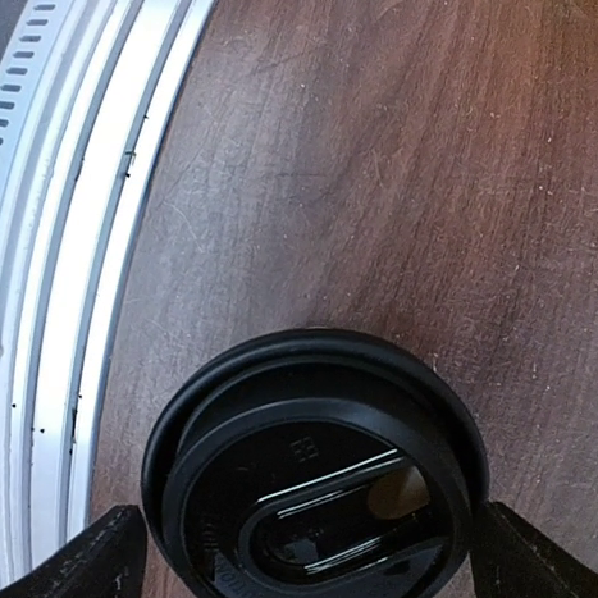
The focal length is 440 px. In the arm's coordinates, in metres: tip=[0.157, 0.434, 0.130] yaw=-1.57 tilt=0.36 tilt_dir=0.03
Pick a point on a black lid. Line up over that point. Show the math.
Black lid: pixel (315, 476)
Going straight down, the gripper lands at: (307, 536)
Error right in the image ≈ 0.002 m
Error up in the image ≈ 0.018 m
Image right, in the arm's axes = (cos(yaw), sin(yaw)) = (cos(-1.57), sin(-1.57)) = (0.001, -1.000)
Image up, in the arm's axes = (-sin(yaw), cos(yaw)) = (1.000, 0.001)
Move = error right · image right + error up · image up = 0.002 · (0.001, -1.000) + 0.018 · (1.000, 0.001) = (0.018, -0.002) m
Target = tip + move = (0.157, 0.434) + (0.018, -0.002) = (0.175, 0.432) m
Distance to move = √(0.018² + (-0.002)²) = 0.018 m
Lined up already (within 0.02 m)? 0.018 < 0.02, so yes
